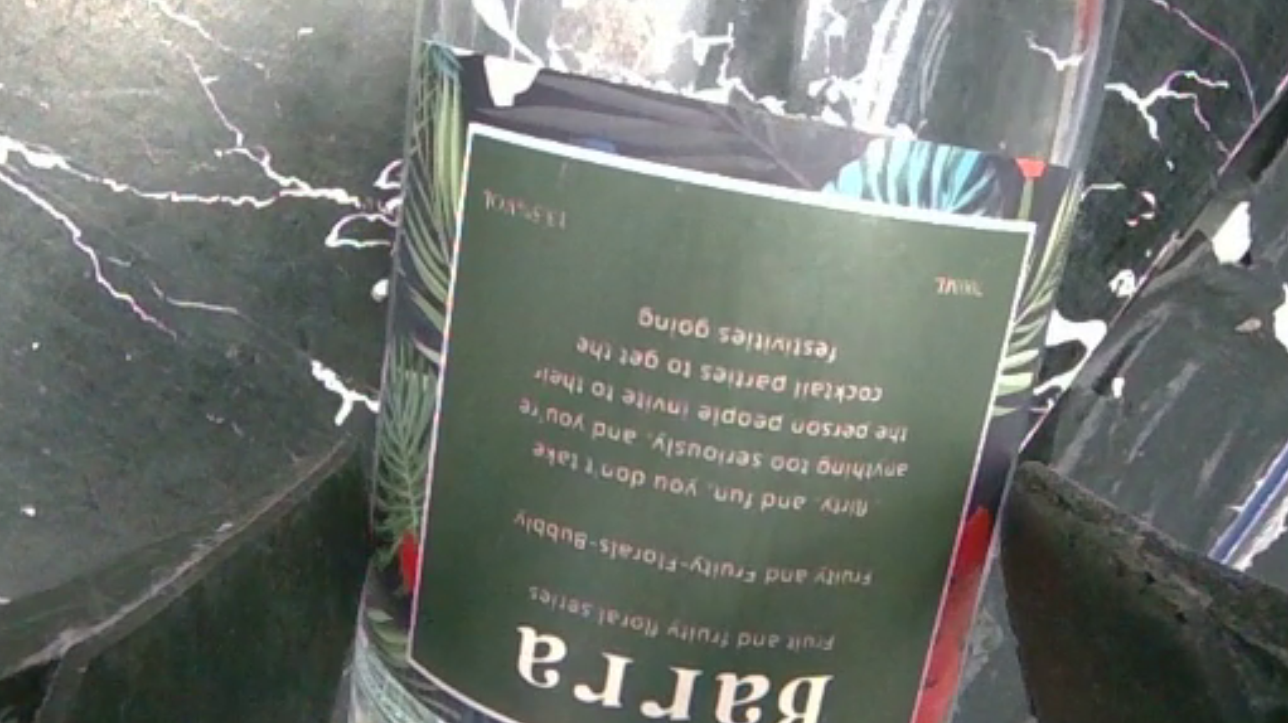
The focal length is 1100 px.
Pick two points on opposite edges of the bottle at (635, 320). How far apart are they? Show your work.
Physical size: about 6.8 cm
Edges: (388, 290), (1034, 370)
Size in pixels = sqrt((1034 - 388)^2 + (370 - 290)^2) = 651 px
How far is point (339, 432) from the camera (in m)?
0.195
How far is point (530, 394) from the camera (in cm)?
10.5
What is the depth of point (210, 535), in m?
0.107
